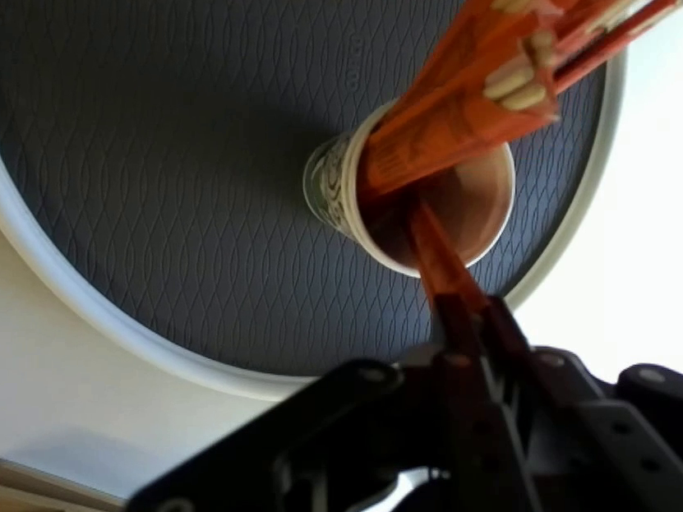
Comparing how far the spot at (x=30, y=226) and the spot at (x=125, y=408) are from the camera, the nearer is the spot at (x=30, y=226).
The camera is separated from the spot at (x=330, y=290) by 407 millimeters.
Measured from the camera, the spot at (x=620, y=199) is 517 millimeters away.
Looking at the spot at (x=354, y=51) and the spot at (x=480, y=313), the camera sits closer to the spot at (x=480, y=313).
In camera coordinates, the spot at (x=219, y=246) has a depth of 375 millimeters.
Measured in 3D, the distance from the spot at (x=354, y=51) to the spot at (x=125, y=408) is 272 millimeters.
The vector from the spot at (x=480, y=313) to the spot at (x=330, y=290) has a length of 253 millimeters.
